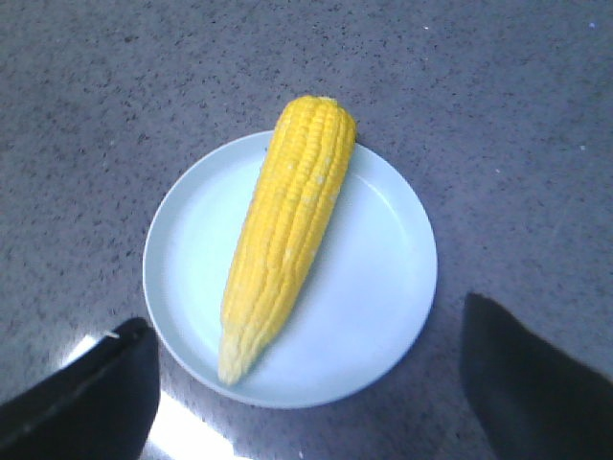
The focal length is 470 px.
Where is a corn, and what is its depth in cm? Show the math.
Position in the image: (305, 165)
Edges: (231, 383), (328, 98)
Size in the image = sqrt((328 - 231)^2 + (383 - 98)^2) = 301 px
Actual size ≈ 17.8 cm
Depth = focal length * actual size / size in the image = 470 * 17.8 / 301 = 27.8 cm
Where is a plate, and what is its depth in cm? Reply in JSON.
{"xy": [358, 316], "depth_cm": 29.9}
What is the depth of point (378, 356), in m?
0.281
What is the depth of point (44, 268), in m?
0.316
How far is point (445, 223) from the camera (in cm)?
32.5
